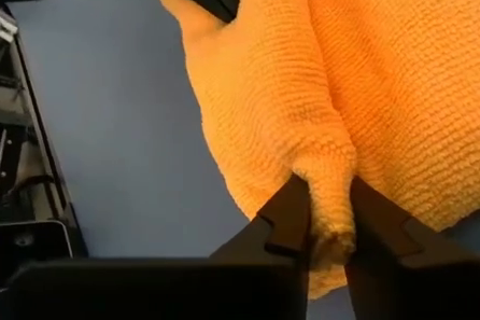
the cloth at pixel column 413, row 66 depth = 0.110 m
the cloth at pixel column 413, row 66 alignment move from the gripper axis = 0.029 m to the right; 0.035 m up
